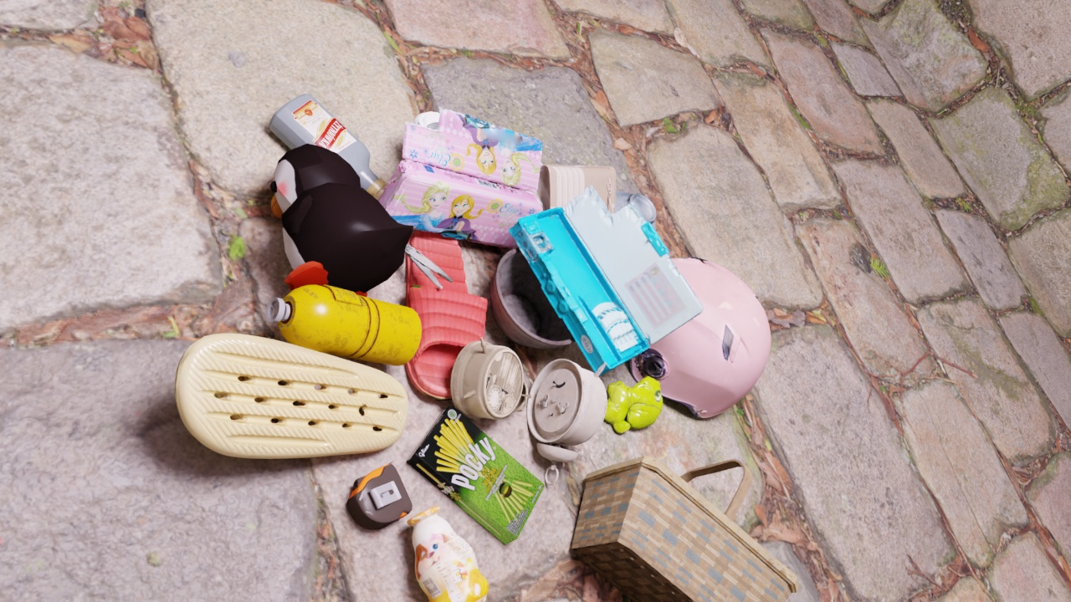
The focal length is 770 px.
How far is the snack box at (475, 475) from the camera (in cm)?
87.3
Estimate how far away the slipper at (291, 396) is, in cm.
76.7
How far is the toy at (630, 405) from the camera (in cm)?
105.4
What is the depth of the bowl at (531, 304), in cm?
101.6
